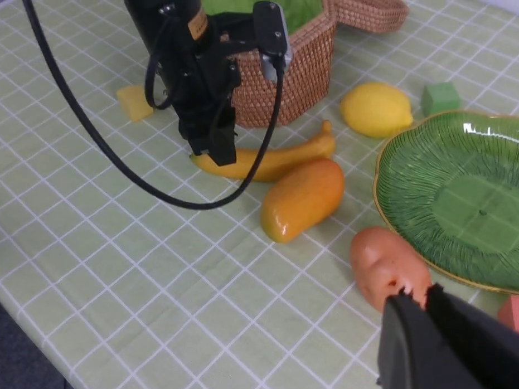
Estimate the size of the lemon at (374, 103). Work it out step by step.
Actual span ≈ 7.0 cm
Edge pixels: (370, 82), (381, 137)
Span in pixels = sqrt((381 - 370)^2 + (137 - 82)^2) = 56 px
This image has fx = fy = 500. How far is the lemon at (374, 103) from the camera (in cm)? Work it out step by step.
Distance = focal length * actual span / span in pixels = 500 * 7.0 / 56 = 62.5 cm
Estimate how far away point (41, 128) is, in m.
0.73
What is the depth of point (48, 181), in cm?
66.3
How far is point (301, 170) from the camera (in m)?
0.56
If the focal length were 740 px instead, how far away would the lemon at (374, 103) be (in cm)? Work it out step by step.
Distance = focal length * actual span / span in pixels = 740 * 7.0 / 56 = 92.5 cm
